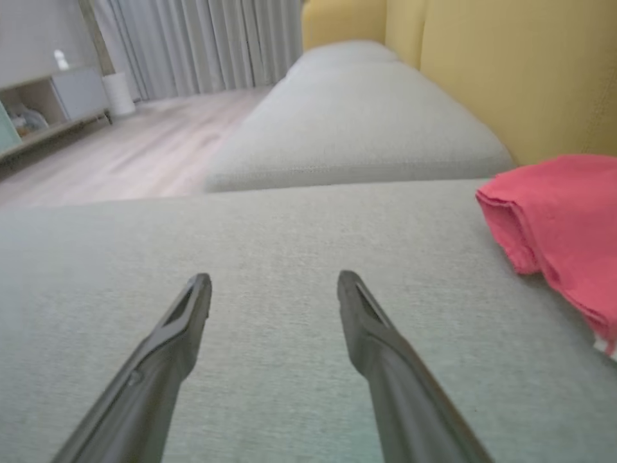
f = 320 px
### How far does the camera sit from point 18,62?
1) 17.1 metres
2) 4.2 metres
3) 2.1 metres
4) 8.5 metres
3) 2.1 metres

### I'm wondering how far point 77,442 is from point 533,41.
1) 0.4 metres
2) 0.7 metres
2) 0.7 metres

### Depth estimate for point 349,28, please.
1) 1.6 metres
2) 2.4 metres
2) 2.4 metres

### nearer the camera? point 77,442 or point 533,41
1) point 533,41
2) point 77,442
2) point 77,442

